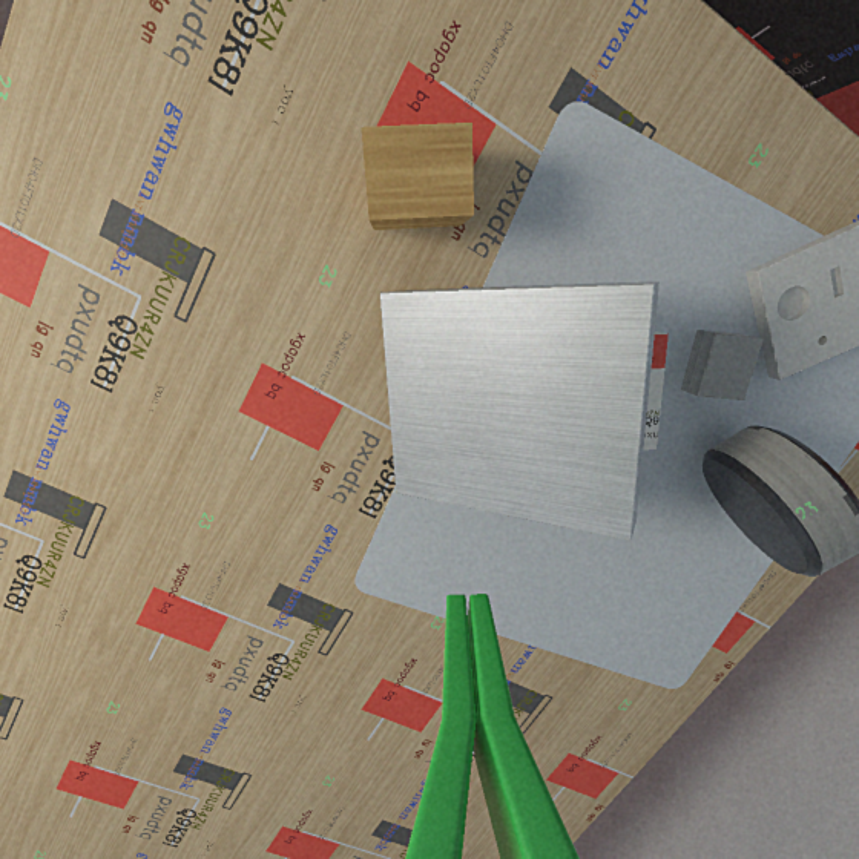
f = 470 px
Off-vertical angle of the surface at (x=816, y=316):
90 deg
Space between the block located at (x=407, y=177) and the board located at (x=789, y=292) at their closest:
17cm
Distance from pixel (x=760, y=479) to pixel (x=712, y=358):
7cm
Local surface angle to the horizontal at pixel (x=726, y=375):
0 deg
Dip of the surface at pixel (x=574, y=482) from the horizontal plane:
33 deg
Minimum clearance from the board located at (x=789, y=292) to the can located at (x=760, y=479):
3cm
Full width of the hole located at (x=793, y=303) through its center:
2cm
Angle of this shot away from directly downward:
18 deg
